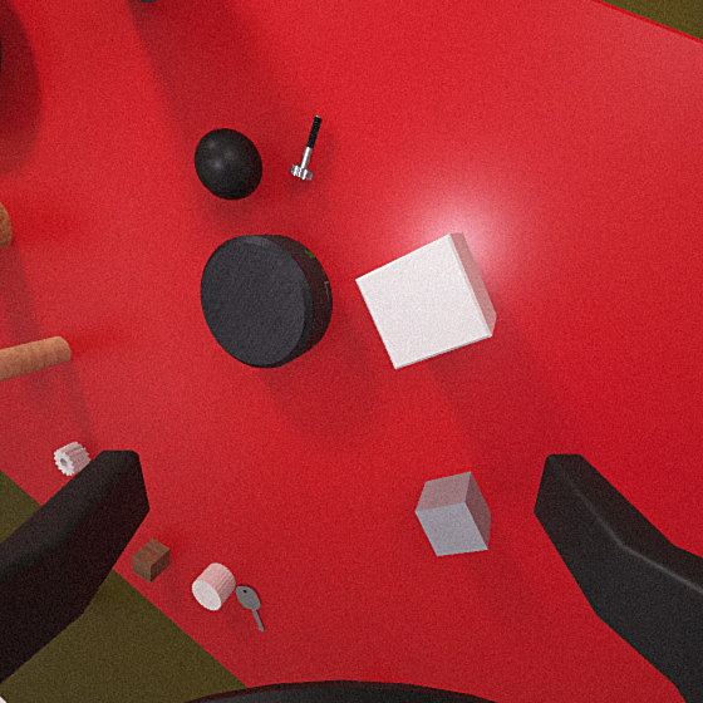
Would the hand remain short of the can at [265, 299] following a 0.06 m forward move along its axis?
Yes

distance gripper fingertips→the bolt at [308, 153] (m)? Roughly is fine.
0.20 m, roughly.

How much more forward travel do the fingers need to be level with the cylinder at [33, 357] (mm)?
Roughly 247 mm.

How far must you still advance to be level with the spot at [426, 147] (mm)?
About 155 mm, forward only.

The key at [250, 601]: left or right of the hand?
Left for the key at [250, 601].

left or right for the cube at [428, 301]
Should be right.

